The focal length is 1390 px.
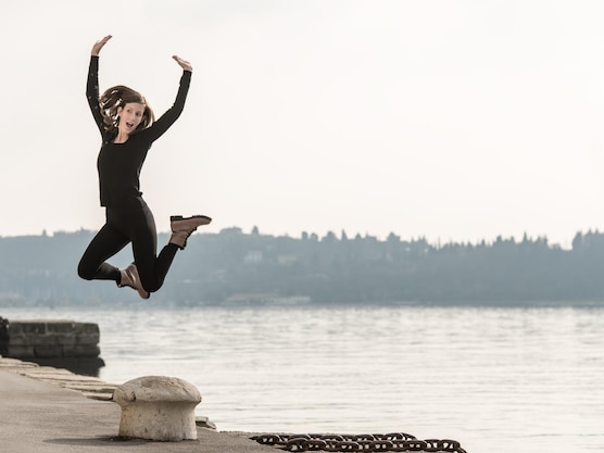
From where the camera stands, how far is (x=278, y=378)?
46346 millimetres

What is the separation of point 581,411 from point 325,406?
613 cm

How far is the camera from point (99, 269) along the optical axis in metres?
9.96

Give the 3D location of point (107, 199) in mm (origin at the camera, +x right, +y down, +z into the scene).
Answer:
(-1384, -193, 9902)

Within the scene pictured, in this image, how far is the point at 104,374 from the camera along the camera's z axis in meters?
48.5

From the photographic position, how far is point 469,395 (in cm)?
3818

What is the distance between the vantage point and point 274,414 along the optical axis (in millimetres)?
31080

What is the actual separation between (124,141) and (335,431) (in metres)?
17.5

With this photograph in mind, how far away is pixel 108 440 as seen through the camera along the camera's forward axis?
11543 millimetres

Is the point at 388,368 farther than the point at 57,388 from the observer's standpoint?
Yes

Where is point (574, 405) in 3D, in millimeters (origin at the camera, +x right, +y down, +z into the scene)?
(6867, 4523, 35172)

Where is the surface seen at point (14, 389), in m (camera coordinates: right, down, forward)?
(-3.64, 2.07, 17.68)

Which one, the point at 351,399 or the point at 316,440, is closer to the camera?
the point at 316,440

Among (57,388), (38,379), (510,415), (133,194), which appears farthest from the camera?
(510,415)

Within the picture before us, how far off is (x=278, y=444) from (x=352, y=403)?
2324 cm

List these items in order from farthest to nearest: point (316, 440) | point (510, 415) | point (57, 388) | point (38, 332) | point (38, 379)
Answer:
point (38, 332) > point (510, 415) > point (38, 379) > point (57, 388) > point (316, 440)

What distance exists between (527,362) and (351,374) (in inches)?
547

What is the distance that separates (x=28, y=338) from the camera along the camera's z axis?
50.5 m

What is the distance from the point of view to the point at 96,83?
9941mm

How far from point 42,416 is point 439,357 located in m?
51.1

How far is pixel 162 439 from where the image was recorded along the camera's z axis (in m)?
11.4

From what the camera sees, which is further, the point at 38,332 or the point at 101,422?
the point at 38,332

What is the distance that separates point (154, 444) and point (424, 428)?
1704cm
